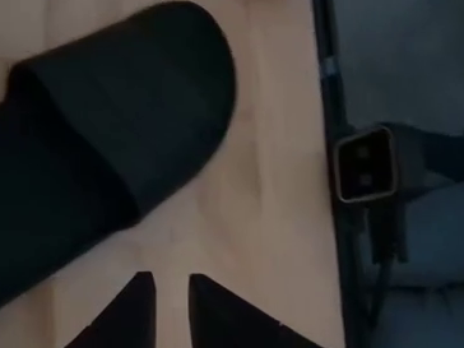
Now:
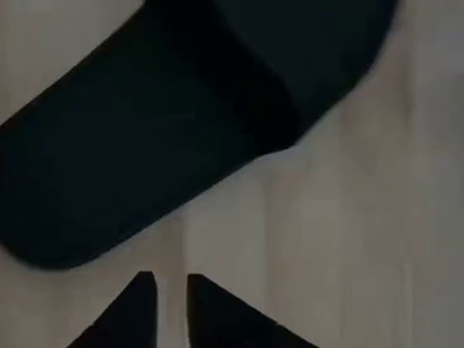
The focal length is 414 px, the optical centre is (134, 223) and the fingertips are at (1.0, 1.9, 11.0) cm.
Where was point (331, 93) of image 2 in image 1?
[175, 177]
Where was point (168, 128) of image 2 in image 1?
[28, 206]
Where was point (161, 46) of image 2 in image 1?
[22, 133]
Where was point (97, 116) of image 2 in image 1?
out of view
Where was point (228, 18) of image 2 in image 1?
[70, 114]
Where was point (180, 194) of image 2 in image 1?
[39, 268]
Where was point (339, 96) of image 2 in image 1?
[185, 179]
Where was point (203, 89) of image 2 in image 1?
[61, 172]
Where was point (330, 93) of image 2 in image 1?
[175, 177]
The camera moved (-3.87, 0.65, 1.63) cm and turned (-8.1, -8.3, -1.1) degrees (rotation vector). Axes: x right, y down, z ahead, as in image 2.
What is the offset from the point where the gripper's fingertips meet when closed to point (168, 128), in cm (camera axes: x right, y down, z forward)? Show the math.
In image 1: (28, 206)
Lens distortion: small
Corrected for the turn = (28, 206) rotated by (8.1, 8.3, 1.1) degrees = (90, 146)
Parallax in x = 90 - 168 = -78 px
Pixels from centre = 90 - 134 = -44 px
Depth = (focal length * move right - pixels from centre * move ahead) / parallax = (414 * (-3.87) - (-44) * 1.63) / (-78) = (-1602.18 - (-71.72)) / (-78) = -1530.46 / (-78) = 19.6 cm
Right of the camera = (x - centre x) * depth / focal length = (168 - 134) * 19.6 / 414 = 1.6 cm
Down from the camera = (y - centre y) * depth / focal length = (128 - 223) * 19.6 / 414 = -4.5 cm
From the fingertips = (right, down, depth) - fingertips = (1.6, -4.5, 19.6) - (1.0, 1.9, 11.0) = (0.6, -6.4, 8.6) cm
Is that point where the fingertips would close? no
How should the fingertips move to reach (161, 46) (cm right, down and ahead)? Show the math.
In image 1: (22, 133)
Lens distortion: small
Corrected for the turn = (22, 133) rotated by (8.1, 8.3, 1.1) degrees = (83, 71)
Parallax in x = 83 - 161 = -78 px
Pixels from centre = 83 - 134 = -51 px
Depth = (focal length * move right - pixels from centre * move ahead) / parallax = (414 * (-3.87) - (-51) * 1.63) / (-78) = (-1602.18 - (-83.13)) / (-78) = -1519.05 / (-78) = 19.5 cm
Right of the camera = (x - centre x) * depth / focal length = (161 - 134) * 19.5 / 414 = 1.3 cm
Down from the camera = (y - centre y) * depth / focal length = (46 - 223) * 19.5 / 414 = -8.3 cm
From the fingertips = (right, down, depth) - fingertips = (1.3, -8.3, 19.5) - (1.0, 1.9, 11.0) = (0.3, -10.2, 8.5) cm
Is that point where the fingertips would close? no
